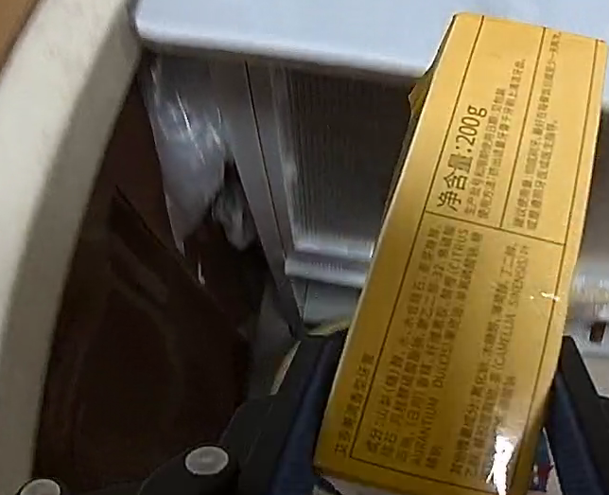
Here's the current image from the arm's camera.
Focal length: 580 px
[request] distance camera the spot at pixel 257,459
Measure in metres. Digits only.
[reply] 0.085
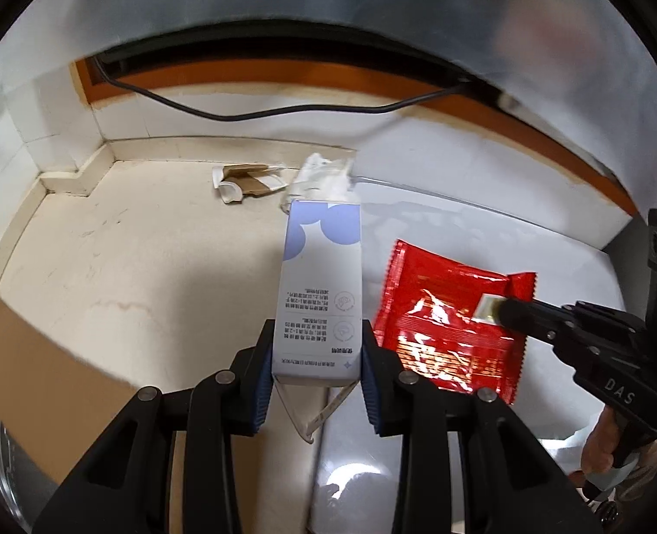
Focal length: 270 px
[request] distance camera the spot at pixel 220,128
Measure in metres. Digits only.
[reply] 0.298
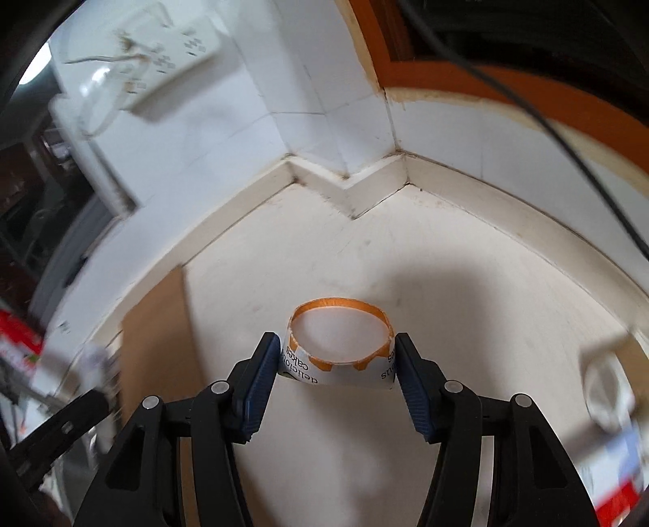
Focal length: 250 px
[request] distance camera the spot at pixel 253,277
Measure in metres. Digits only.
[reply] 0.290
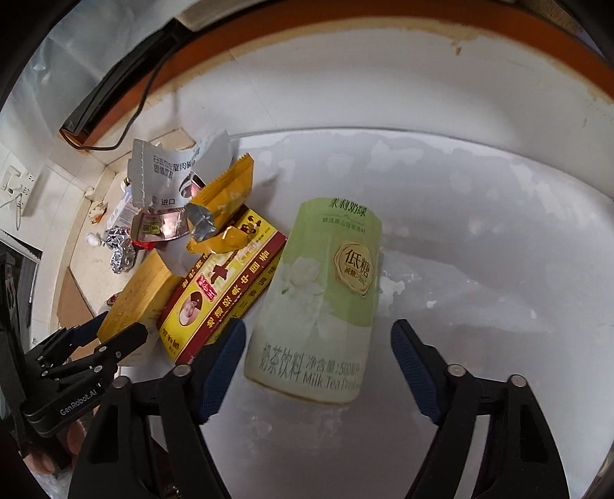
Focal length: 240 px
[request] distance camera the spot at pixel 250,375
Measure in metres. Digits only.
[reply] 0.099
